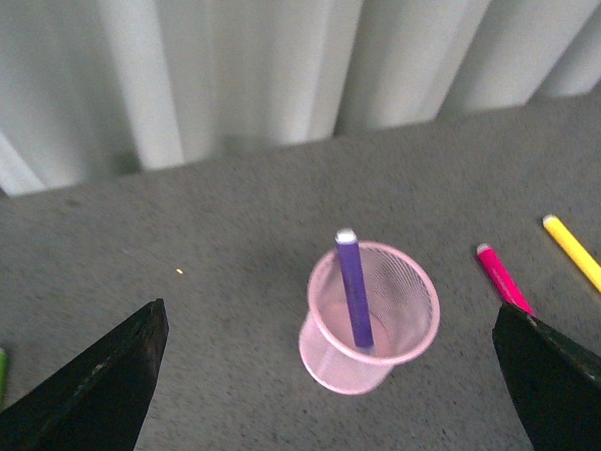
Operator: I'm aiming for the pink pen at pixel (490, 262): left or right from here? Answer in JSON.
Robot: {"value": "right"}
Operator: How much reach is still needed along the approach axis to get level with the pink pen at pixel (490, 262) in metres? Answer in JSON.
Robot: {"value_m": 0.267}
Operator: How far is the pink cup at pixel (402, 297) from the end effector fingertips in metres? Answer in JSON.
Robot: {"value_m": 0.228}
